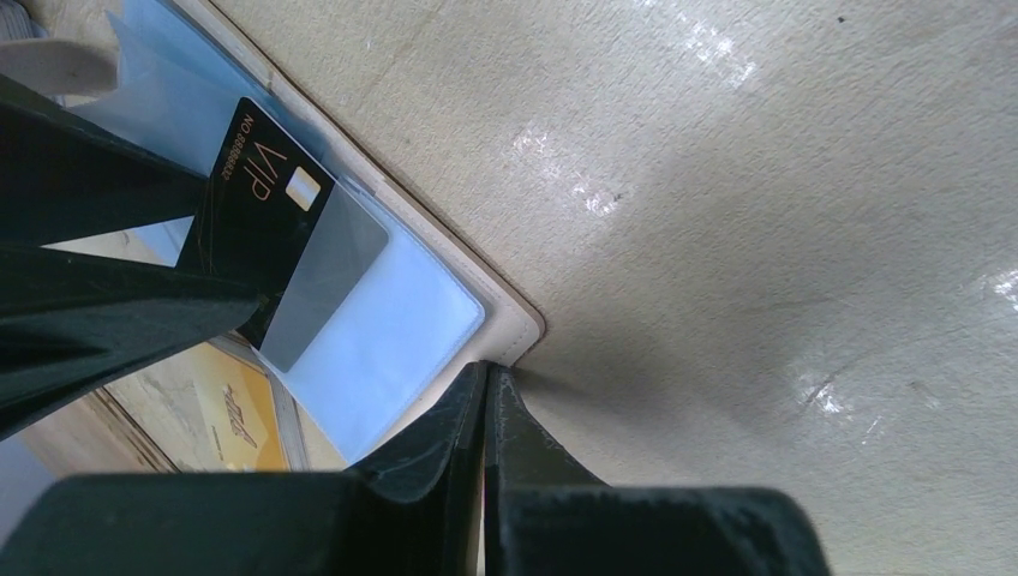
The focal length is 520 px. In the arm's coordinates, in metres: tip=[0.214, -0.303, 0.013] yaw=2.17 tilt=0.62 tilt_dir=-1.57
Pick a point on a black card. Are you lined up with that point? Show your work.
Black card: pixel (270, 185)
Where the gripper would land, going straight down: (496, 370)
Offset right in the picture: about -0.067 m
Offset up in the picture: about 0.048 m
Picture right, in the arm's axes = (cos(yaw), sin(yaw)) = (cos(2.17), sin(2.17)) = (-0.564, 0.826)
Picture up, in the arm's axes = (-sin(yaw), cos(yaw)) = (-0.826, -0.564)
Move = offset right * picture right + offset up * picture up = -0.067 * (-0.564, 0.826) + 0.048 * (-0.826, -0.564) = (-0.002, -0.082) m
New position = tip + move = (0.214, -0.303) + (-0.002, -0.082) = (0.212, -0.385) m
Length of the move = sqrt((-0.002)^2 + (-0.082)^2) = 0.082 m
Lined up (within 0.02 m)? 0.082 >= 0.02, so no
